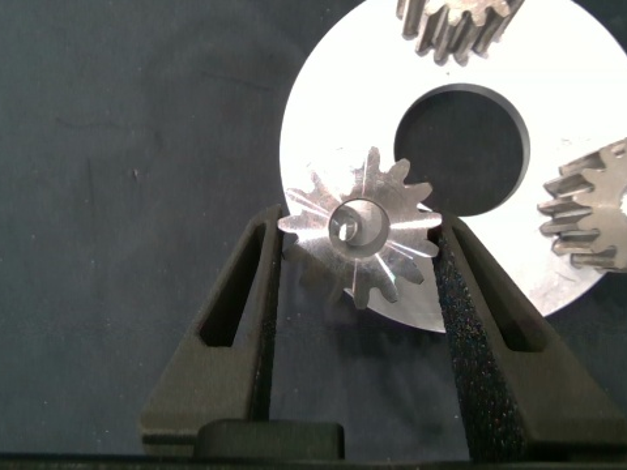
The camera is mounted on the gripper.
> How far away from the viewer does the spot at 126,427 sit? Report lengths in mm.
Roughly 176 mm.
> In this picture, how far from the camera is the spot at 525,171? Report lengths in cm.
It's 16.1 cm away.
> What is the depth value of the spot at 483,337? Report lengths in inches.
Approximately 3.2 in.
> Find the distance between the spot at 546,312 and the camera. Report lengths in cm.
The spot at 546,312 sits about 15.7 cm away.
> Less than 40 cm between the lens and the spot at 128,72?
Yes.
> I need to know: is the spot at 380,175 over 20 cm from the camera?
No.
